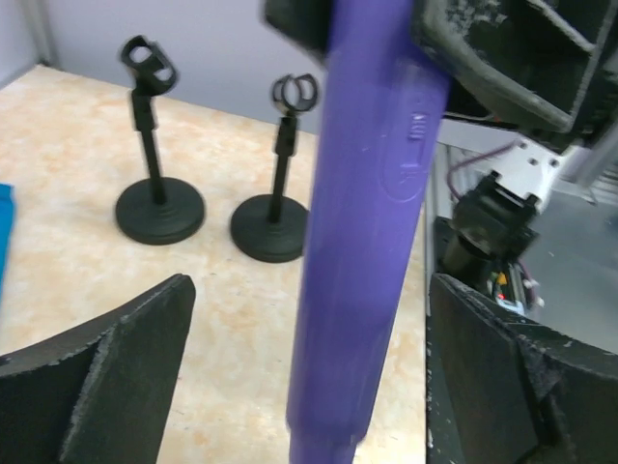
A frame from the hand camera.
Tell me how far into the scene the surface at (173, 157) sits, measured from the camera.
62.8 centimeters
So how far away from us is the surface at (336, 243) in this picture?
11.9 centimeters
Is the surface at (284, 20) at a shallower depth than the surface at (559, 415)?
no
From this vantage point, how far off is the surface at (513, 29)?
11.4 centimeters
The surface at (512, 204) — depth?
43.7 centimeters
